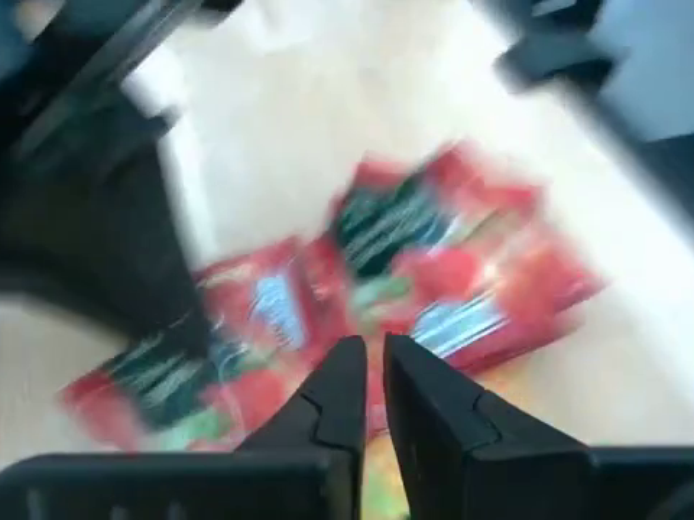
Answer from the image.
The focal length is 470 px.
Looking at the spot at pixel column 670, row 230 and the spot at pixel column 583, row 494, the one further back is the spot at pixel column 670, row 230.
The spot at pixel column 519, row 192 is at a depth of 17.9 cm.
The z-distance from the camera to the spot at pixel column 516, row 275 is 16.2 cm.
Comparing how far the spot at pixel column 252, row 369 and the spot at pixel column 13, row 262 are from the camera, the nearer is the spot at pixel column 13, row 262.
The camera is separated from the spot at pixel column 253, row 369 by 16.4 cm.
